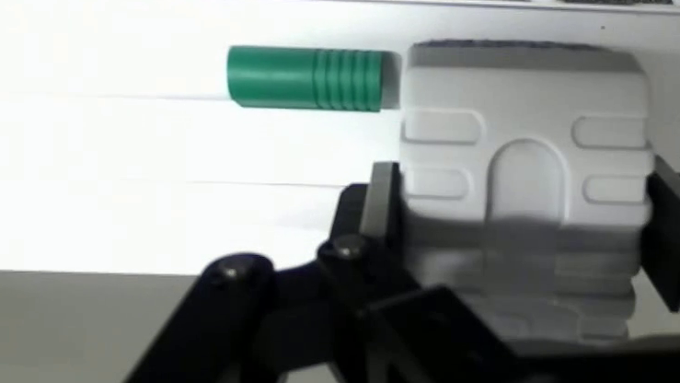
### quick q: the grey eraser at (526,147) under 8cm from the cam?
No

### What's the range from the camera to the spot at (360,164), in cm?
21cm

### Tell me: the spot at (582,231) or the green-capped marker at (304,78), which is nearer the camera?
The spot at (582,231)

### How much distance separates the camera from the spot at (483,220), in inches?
6in

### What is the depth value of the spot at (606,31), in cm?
17cm

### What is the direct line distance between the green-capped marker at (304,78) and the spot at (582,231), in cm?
9cm

